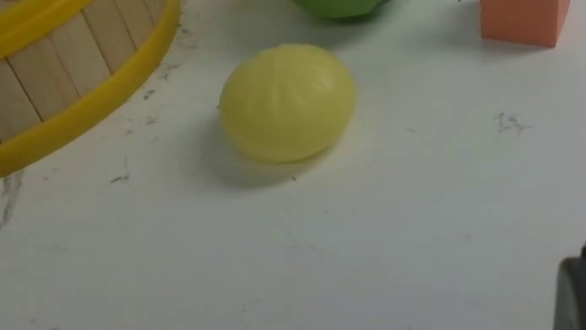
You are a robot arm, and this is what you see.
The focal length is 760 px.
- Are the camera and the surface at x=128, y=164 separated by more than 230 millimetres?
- yes
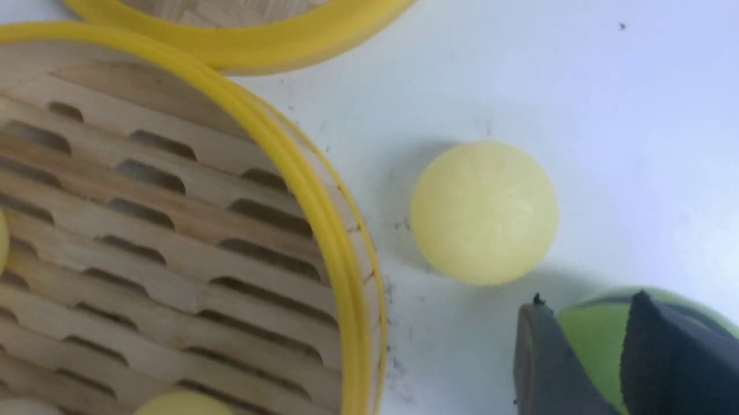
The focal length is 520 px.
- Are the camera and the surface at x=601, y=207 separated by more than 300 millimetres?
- no
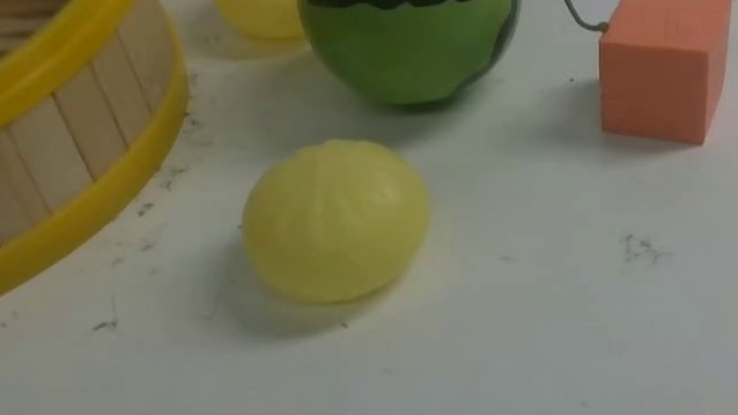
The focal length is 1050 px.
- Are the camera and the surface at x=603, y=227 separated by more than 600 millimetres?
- no
